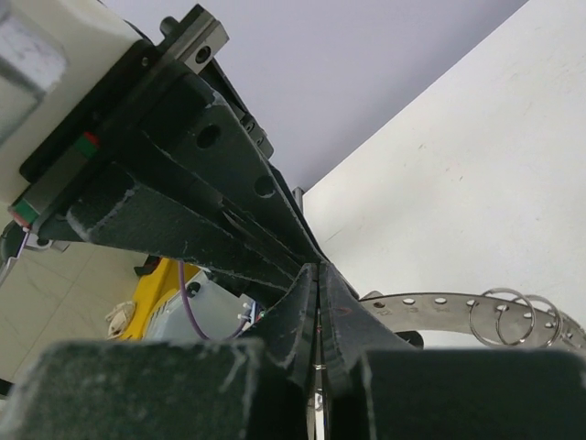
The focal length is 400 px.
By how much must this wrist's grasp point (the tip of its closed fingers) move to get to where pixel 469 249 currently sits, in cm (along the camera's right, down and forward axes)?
(17.9, 1.3, 26.1)

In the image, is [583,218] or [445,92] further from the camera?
[445,92]

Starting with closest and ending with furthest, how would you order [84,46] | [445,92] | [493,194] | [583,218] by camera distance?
[84,46], [583,218], [493,194], [445,92]

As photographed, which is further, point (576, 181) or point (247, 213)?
point (576, 181)

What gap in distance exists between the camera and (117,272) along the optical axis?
10.716 ft

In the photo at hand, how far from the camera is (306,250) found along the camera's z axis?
15.7 cm

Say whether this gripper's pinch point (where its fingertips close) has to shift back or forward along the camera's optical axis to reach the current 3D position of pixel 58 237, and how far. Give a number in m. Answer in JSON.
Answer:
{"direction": "back", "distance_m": 0.040}

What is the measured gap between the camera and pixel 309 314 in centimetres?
9.5

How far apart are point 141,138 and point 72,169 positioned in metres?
0.019

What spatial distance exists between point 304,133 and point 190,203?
70.6 cm

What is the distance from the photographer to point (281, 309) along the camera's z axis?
0.097 metres

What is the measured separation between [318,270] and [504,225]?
1.092 feet

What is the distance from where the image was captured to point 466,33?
69.2 centimetres

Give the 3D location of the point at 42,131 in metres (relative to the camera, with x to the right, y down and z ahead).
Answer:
(-0.063, -0.022, 0.104)

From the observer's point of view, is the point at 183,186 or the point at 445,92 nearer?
the point at 183,186

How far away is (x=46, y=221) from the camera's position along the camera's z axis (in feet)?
0.348

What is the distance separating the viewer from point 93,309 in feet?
9.672

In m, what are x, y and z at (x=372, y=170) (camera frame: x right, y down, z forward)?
(0.138, -0.085, 0.677)

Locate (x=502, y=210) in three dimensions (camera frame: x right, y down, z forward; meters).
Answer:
(0.225, -0.010, 0.407)

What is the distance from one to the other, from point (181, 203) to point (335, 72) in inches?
26.82

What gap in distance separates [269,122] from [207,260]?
686 millimetres

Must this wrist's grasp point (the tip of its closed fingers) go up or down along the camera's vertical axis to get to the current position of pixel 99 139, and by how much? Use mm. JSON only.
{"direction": "up", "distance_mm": 40}

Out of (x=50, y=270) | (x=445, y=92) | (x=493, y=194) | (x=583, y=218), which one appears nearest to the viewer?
(x=583, y=218)

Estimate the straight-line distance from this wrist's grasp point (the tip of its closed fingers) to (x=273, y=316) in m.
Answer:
0.058

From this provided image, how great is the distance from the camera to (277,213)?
14.4 cm

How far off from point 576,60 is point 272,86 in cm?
48.8

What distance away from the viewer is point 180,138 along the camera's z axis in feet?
0.351
